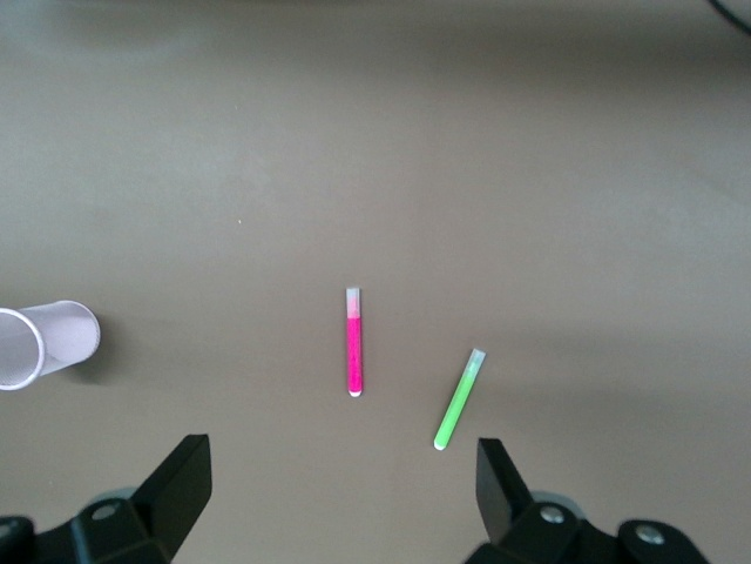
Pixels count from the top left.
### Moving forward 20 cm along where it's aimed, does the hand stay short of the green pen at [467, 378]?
Yes

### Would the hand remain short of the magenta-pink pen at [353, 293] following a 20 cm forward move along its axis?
Yes

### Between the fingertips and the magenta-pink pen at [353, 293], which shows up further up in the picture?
The magenta-pink pen at [353, 293]

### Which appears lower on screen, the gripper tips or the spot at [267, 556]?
The spot at [267, 556]

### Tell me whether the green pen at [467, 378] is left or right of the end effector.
Right

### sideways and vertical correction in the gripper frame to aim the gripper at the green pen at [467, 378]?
12.1 cm right; 9.8 cm down

